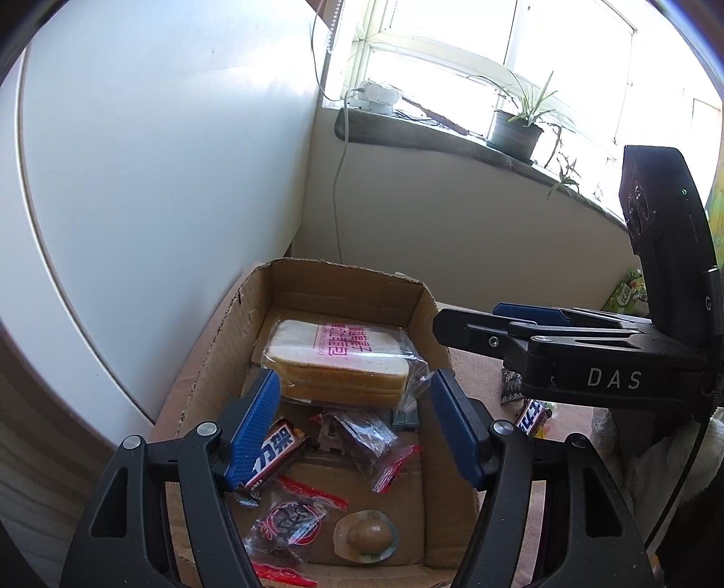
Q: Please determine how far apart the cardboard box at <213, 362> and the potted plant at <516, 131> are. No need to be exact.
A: 782 mm.
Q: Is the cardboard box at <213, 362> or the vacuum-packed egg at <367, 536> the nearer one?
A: The vacuum-packed egg.
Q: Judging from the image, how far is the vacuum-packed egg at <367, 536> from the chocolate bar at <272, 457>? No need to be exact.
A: 83 mm.
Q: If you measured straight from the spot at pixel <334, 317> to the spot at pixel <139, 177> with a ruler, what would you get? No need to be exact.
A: 231 mm.
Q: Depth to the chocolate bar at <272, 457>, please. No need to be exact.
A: 157 mm.
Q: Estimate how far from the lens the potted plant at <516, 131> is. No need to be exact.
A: 530 mm.
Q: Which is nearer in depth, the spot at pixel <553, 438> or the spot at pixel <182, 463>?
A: The spot at pixel <182, 463>.
